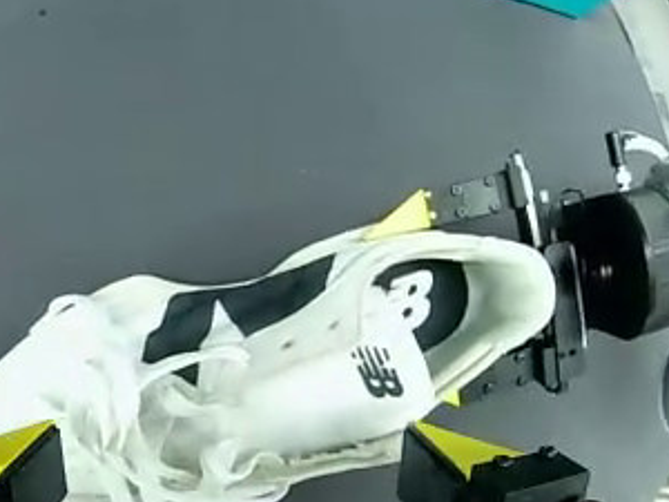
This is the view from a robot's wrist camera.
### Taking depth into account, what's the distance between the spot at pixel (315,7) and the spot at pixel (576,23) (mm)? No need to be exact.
About 411 mm.

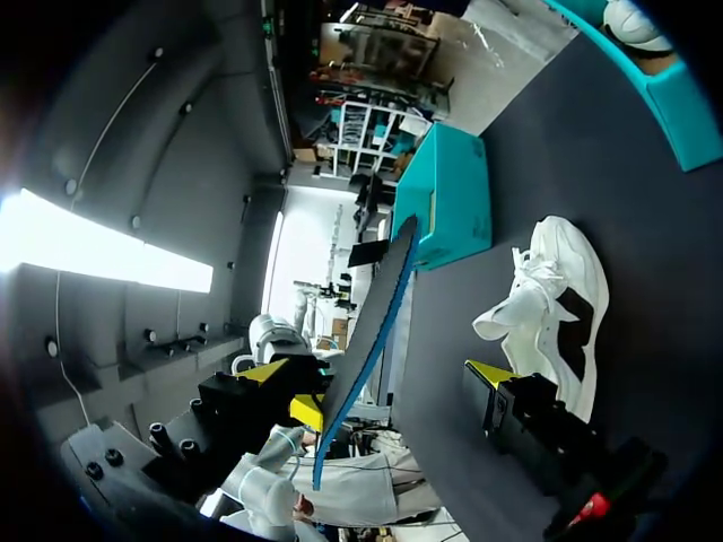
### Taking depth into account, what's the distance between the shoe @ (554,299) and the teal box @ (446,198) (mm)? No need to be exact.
About 306 mm.

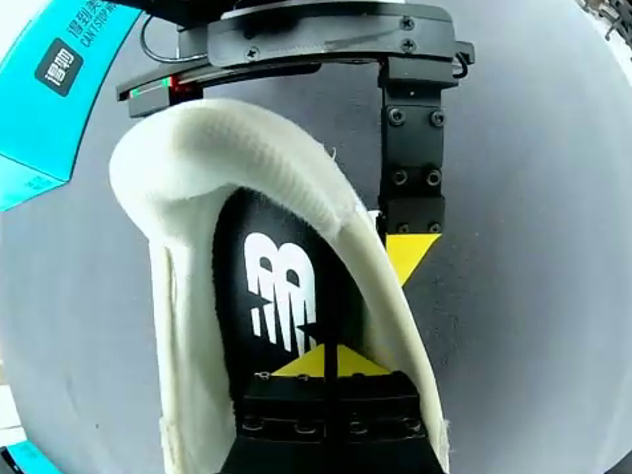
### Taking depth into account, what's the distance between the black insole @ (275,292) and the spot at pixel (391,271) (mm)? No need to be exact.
About 58 mm.

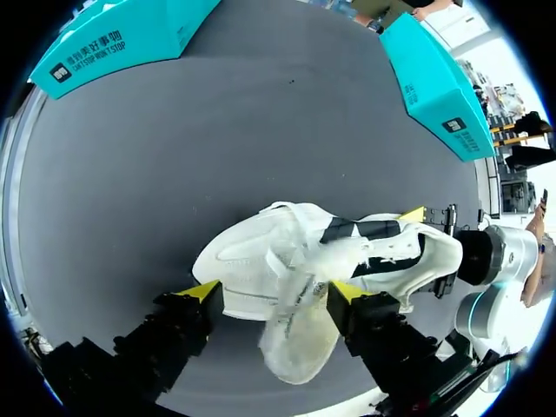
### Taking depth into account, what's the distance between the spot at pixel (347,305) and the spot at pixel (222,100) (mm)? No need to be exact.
About 234 mm.

